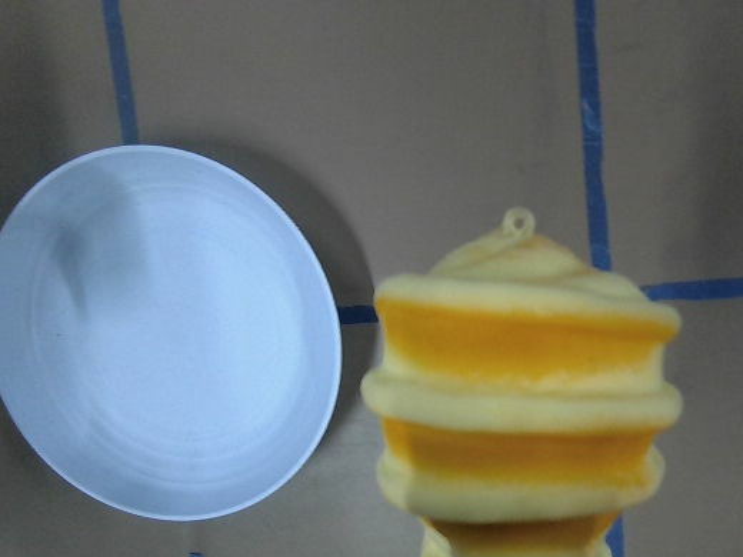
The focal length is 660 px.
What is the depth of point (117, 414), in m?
0.386
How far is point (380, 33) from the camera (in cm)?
33.4
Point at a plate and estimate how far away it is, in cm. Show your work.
Pixel: (169, 332)
Endpoints: (170, 147), (170, 519)
Span in pixels = 519 - 147 = 372 px
Actual span ~ 20.0 cm
Distance = focal length * actual span / span in pixels = 660 * 20.0 / 372 = 35.5 cm
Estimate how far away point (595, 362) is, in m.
0.120
